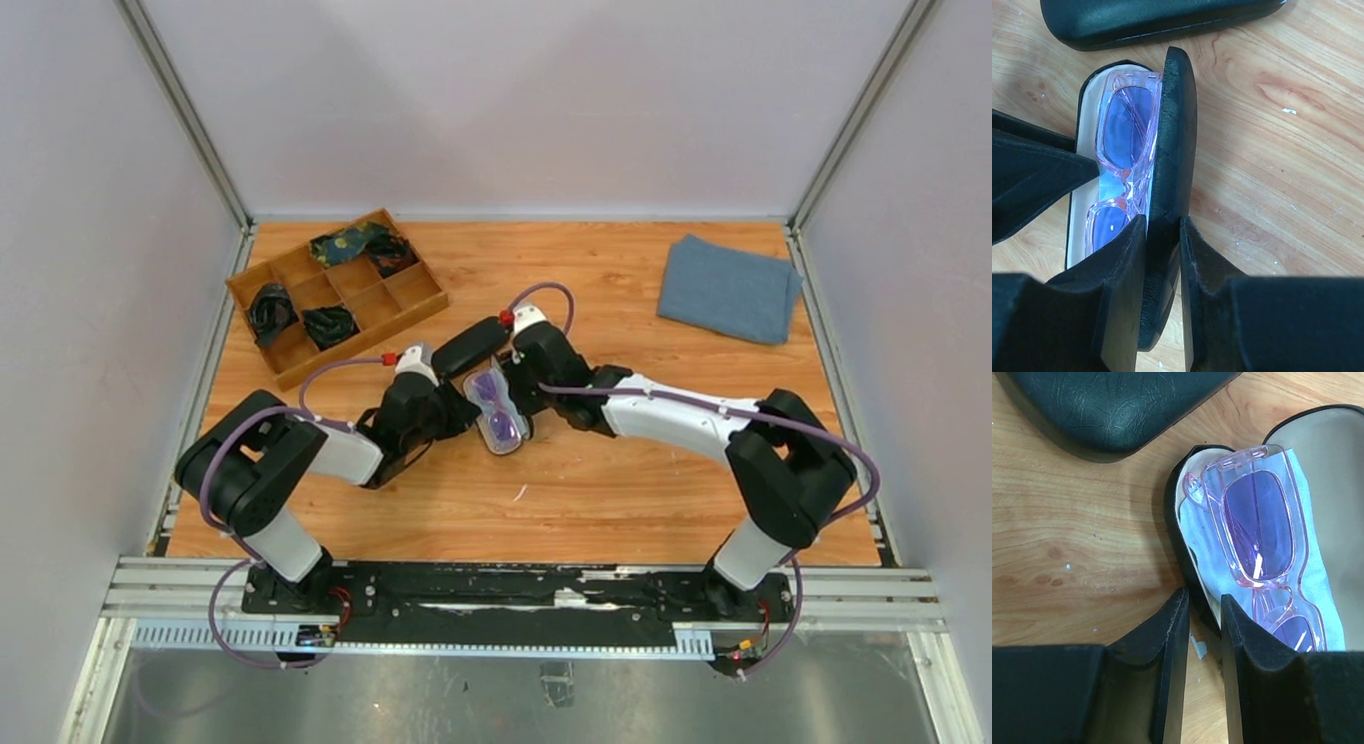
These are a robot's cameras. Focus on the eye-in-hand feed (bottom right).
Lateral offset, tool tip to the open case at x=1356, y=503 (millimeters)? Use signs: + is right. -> 71
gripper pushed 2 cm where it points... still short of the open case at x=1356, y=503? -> yes
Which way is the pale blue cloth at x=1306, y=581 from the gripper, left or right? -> right
